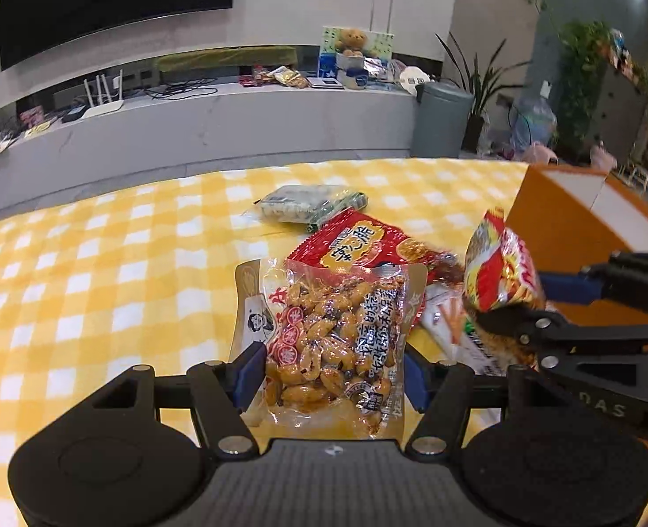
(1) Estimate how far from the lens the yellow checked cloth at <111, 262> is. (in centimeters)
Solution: 29.9 cm.
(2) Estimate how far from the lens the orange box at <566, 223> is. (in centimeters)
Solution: 22.6 cm.
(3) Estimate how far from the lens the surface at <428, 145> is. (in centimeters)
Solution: 141.8 cm.
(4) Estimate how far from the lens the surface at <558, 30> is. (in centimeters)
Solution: 139.2 cm.
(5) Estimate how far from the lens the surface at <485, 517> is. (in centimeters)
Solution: 3.9 cm.
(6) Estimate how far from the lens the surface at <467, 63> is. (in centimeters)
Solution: 152.2 cm.
